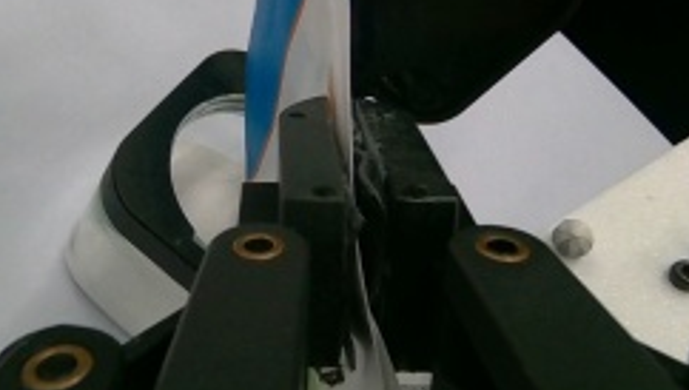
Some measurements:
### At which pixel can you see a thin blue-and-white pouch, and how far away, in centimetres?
(291,15), 13 cm

